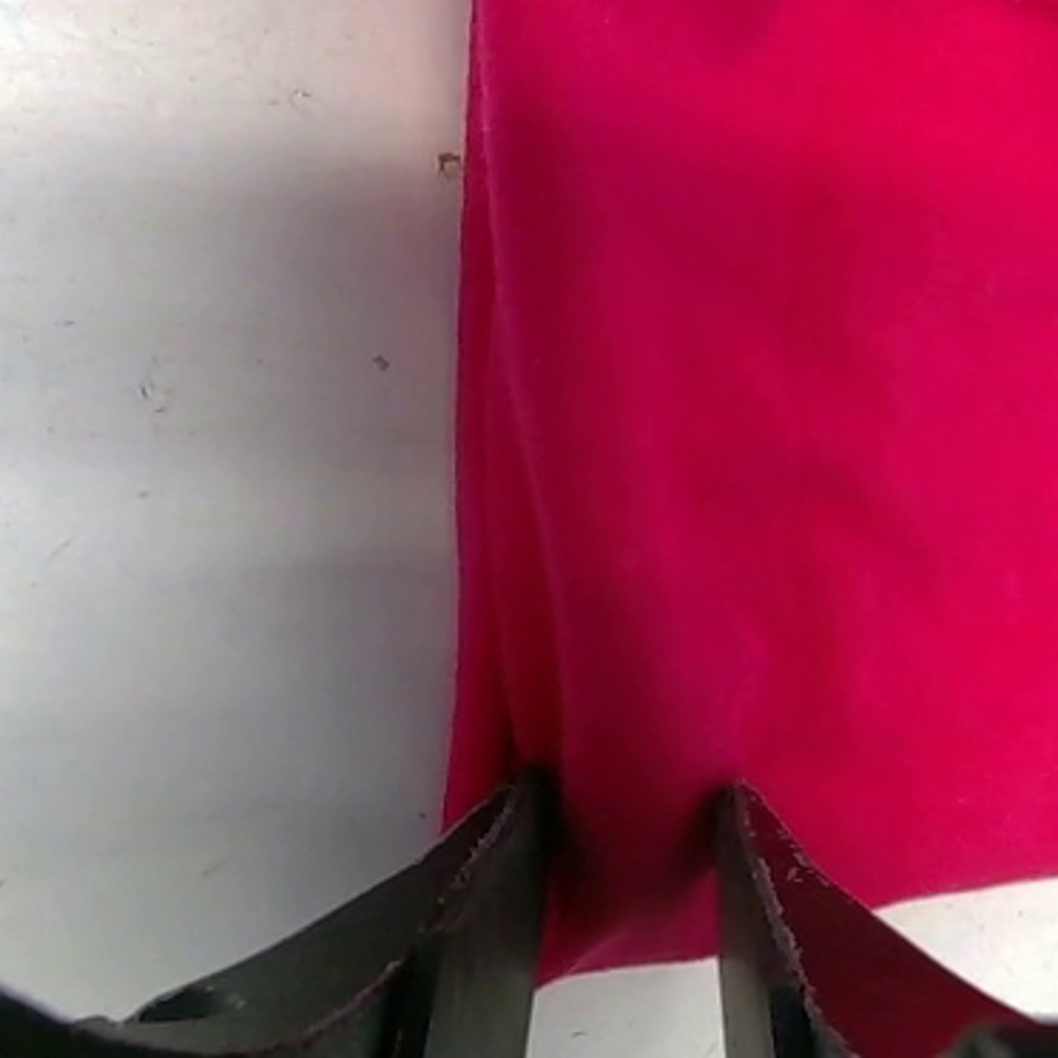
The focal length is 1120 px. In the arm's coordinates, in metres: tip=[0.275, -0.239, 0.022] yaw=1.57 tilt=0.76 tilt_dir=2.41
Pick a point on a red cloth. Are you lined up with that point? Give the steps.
Red cloth: pixel (1028, 408)
Where the gripper would land if lowered vertically: (626, 803)
Gap right in the image ≈ 0.073 m
Gap up in the image ≈ 0.048 m
Image right, in the arm's axes = (cos(yaw), sin(yaw)) = (cos(1.57), sin(1.57)) = (0.001, 1.000)
Image up, in the arm's axes = (-sin(yaw), cos(yaw)) = (-1.000, 0.001)
Move = gap right × image right + gap up × image up = 0.073 × (0.001, 1.000) + 0.048 × (-1.000, 0.001) = (-0.048, 0.073) m
Target = tip + move = (0.275, -0.239) + (-0.048, 0.073) = (0.227, -0.166) m
Distance to move = √((-0.048)² + 0.073²) = 0.087 m
Lined up (within 0.02 m)? 0.087 ≥ 0.02, so no
